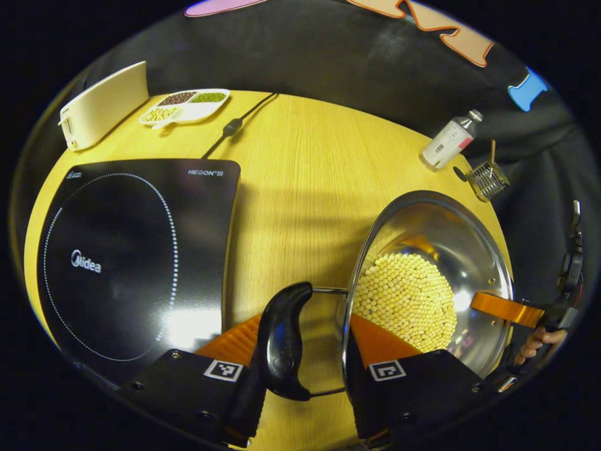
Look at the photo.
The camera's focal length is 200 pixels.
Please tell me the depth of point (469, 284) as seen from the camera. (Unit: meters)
0.180
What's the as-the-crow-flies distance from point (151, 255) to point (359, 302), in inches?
7.2
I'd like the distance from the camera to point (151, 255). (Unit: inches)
4.5
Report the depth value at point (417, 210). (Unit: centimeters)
16.2
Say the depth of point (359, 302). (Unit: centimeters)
16.9
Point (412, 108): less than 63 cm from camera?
Yes.
